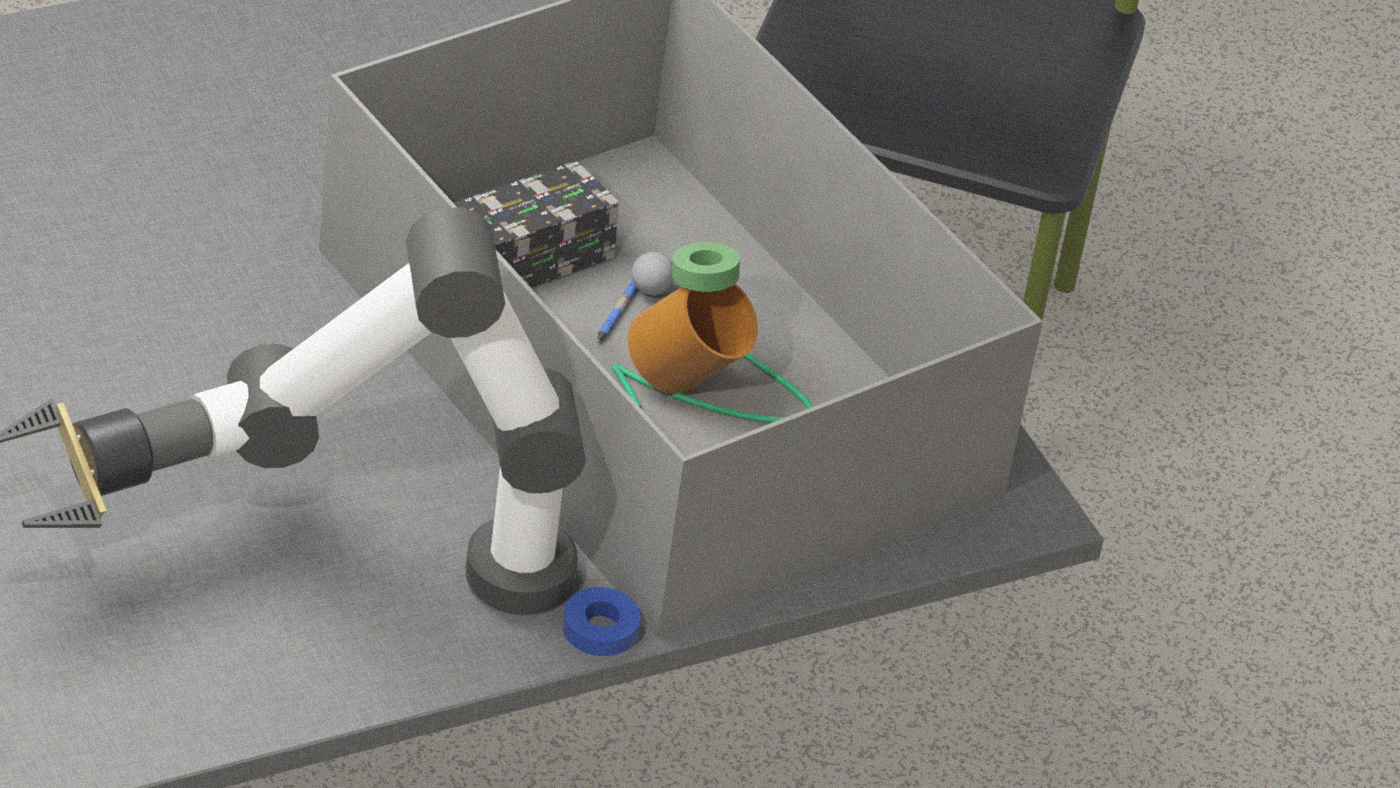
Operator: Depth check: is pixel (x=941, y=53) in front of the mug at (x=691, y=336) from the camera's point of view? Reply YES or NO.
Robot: NO.
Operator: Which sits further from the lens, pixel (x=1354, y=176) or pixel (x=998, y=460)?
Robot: Pixel (x=1354, y=176).
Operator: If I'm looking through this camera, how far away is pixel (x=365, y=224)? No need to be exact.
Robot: 14 feet.
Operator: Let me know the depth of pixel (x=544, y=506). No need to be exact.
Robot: 13 feet.
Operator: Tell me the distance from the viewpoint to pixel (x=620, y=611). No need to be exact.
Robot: 13 feet.
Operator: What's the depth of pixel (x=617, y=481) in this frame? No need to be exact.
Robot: 13 feet.
